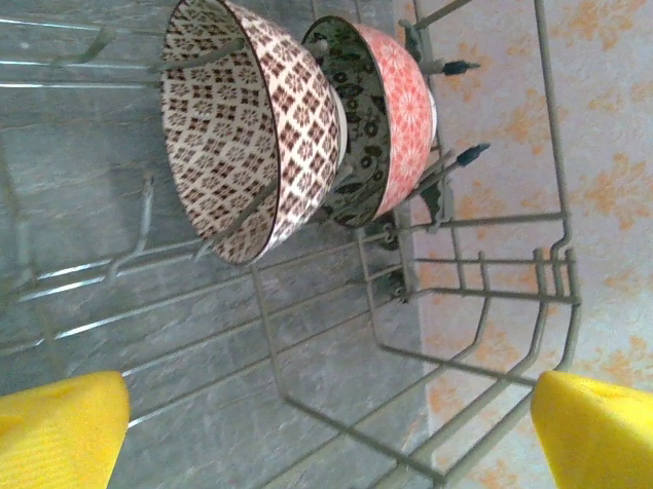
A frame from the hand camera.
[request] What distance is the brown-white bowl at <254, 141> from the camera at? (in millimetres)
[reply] 233 millimetres
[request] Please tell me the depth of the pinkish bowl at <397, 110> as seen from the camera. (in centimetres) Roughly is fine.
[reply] 18 centimetres
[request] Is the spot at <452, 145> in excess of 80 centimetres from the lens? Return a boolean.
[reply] false
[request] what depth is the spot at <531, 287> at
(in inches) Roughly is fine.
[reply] 14 inches
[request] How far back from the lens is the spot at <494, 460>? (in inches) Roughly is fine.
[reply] 16 inches
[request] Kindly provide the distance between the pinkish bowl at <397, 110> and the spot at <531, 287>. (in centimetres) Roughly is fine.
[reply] 26 centimetres
